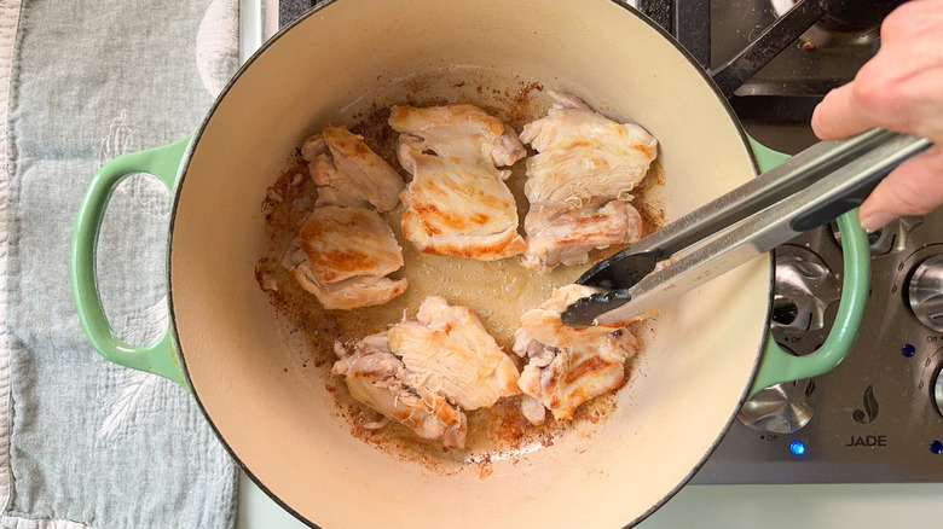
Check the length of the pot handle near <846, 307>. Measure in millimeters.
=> 99
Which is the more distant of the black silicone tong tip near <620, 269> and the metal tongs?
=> black silicone tong tip
